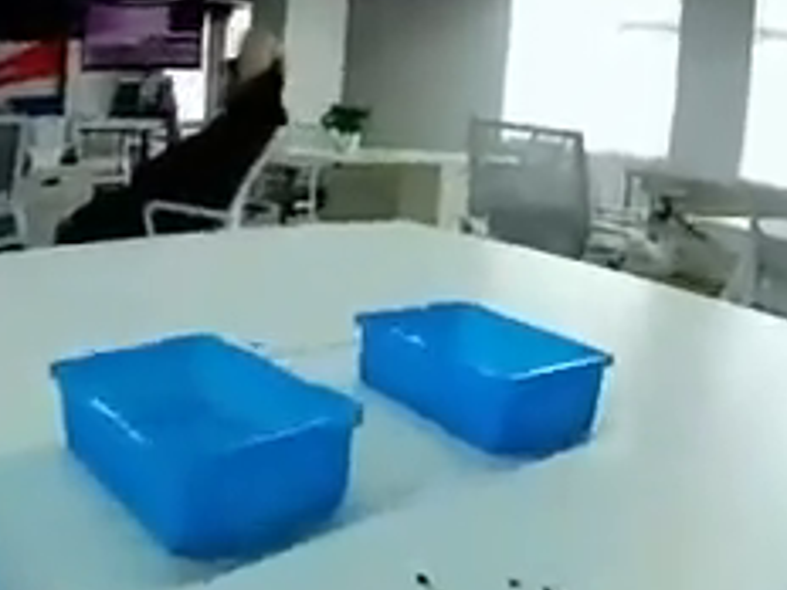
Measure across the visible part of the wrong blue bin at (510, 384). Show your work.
Real span ≈ 18.2 cm
Edge pixels: (360, 333), (592, 418)
Span in the image = √((592 − 360)² + (418 − 333)²) = 247 px
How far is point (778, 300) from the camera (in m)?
1.99
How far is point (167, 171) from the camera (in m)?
2.29
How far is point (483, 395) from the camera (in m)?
0.45
